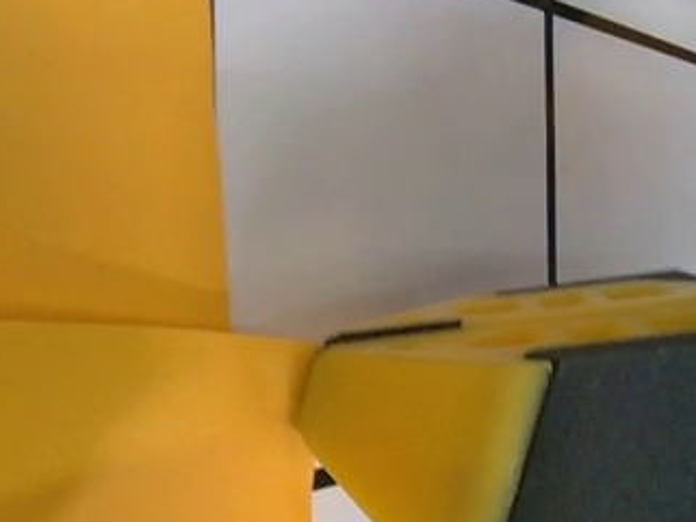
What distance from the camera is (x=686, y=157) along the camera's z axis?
0.852ft

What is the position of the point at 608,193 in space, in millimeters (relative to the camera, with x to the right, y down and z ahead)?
(69, -18, 226)

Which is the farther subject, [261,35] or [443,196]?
[443,196]

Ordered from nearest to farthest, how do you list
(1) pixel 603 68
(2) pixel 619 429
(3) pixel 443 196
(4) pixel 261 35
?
(2) pixel 619 429 < (4) pixel 261 35 < (3) pixel 443 196 < (1) pixel 603 68

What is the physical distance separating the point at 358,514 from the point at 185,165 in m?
0.073

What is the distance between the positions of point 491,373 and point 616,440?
0.058 feet

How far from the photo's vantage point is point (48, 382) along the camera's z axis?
11.9 cm

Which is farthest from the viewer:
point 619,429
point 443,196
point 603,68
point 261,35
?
point 603,68

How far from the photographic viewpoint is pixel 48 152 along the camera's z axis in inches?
4.72

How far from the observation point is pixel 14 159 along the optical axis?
11.6 cm

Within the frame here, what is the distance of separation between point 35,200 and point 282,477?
60mm

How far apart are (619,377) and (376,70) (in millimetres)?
84

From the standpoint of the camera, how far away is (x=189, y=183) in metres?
0.136

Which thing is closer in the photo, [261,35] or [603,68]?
[261,35]

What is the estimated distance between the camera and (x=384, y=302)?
167 millimetres

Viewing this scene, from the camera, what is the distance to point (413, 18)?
0.567 feet

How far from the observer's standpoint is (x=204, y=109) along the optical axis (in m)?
0.138

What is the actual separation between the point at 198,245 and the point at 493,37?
92mm

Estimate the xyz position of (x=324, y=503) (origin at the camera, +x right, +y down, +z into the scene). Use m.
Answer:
(-0.004, 0.044, 0.155)

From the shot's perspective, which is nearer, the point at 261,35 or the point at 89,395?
the point at 89,395

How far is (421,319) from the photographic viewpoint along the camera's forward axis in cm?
13.9

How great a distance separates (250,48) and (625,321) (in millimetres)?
75

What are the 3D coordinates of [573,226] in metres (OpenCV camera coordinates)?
(0.057, -0.009, 0.214)
